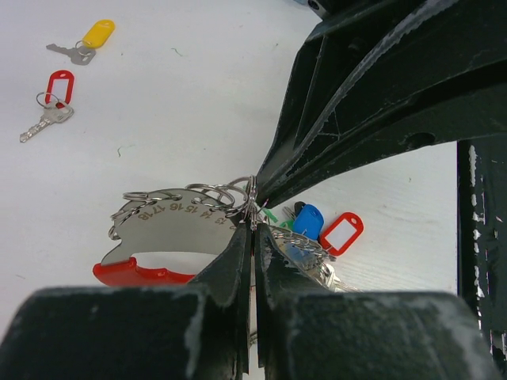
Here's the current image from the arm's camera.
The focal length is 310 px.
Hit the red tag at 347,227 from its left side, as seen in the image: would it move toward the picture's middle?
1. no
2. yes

1

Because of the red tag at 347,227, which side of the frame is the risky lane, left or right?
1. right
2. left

1

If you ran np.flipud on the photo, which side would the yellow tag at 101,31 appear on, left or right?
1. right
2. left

2

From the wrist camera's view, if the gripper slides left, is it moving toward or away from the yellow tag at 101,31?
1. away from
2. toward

2

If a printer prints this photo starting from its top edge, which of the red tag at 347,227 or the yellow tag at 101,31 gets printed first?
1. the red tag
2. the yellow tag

2

